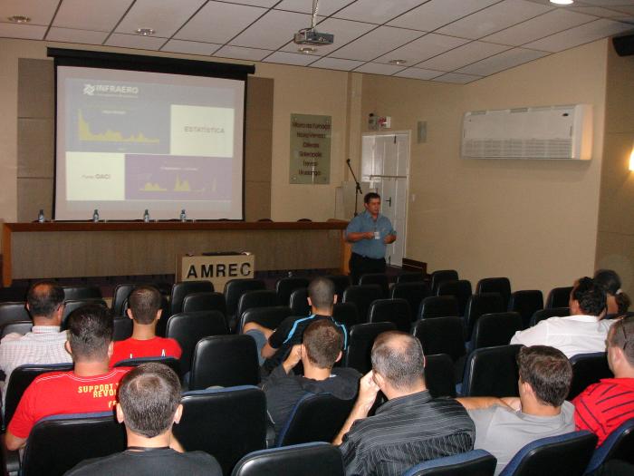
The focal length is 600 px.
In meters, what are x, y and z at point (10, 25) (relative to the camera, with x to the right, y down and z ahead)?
(-3.62, -2.50, 7.13)

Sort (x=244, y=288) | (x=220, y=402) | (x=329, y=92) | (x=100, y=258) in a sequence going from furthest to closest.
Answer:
(x=329, y=92), (x=100, y=258), (x=244, y=288), (x=220, y=402)

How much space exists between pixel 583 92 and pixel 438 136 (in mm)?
2860

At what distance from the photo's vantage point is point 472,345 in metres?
4.13

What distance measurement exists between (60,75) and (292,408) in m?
8.06

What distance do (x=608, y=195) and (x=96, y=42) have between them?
6.71m

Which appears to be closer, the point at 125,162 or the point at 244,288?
the point at 244,288

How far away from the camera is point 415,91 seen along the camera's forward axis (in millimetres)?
10523

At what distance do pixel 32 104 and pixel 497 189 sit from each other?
7.18 meters

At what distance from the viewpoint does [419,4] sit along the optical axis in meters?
6.04

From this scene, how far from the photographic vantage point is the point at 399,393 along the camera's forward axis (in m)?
2.18

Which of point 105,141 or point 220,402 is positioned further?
point 105,141

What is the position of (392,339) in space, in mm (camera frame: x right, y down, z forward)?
(279, 374, 2230)

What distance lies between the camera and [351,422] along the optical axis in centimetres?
232

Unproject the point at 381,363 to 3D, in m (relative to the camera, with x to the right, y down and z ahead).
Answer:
(0.24, 0.45, 2.20)

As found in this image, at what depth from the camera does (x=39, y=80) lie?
9.34 m

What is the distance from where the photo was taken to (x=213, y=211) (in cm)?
1032

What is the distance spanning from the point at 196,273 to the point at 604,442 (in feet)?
19.8

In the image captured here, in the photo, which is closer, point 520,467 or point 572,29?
point 520,467

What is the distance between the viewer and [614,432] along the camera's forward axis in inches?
89.6

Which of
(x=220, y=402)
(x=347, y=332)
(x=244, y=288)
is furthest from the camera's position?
(x=244, y=288)

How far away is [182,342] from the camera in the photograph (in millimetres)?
3893

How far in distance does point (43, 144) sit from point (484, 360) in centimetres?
847
